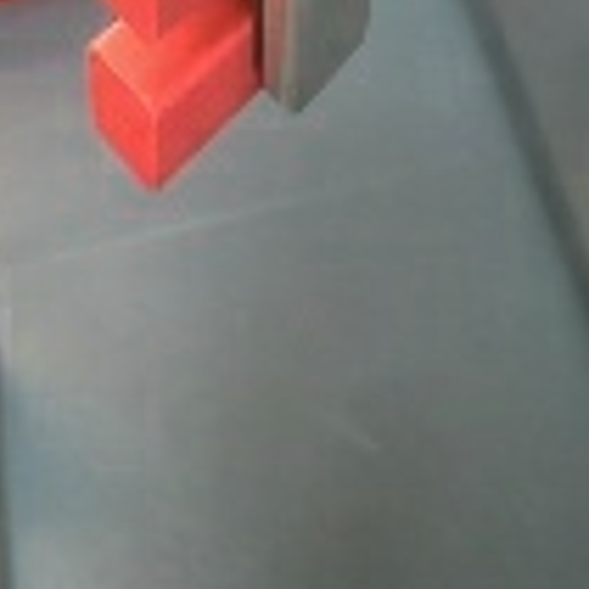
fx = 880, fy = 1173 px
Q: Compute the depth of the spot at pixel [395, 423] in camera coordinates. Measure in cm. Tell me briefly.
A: Roughly 29.8cm.
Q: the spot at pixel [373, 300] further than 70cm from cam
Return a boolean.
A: False
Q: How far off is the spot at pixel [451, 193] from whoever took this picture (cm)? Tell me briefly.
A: Roughly 33.7cm.
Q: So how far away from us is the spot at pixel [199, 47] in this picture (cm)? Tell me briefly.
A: Roughly 13.1cm from the viewpoint.
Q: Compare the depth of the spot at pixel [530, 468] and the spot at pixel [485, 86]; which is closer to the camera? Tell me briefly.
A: The spot at pixel [530, 468] is nearer the lens.
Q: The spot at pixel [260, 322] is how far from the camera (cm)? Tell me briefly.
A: Depth: 30.9cm.
